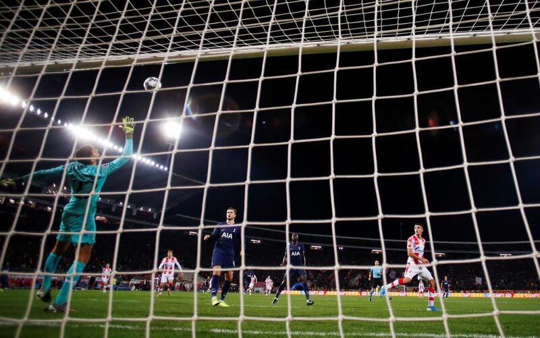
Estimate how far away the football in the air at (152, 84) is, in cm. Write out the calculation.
Opposite edges: (143, 84), (161, 84)
Real size ~ 27.6 cm
Size in pixels = 161 - 143 = 18 px
Focal length ~ 360 px
Depth = focal length * real size / size in pixels = 360 * 27.6 / 18 = 552.0 cm
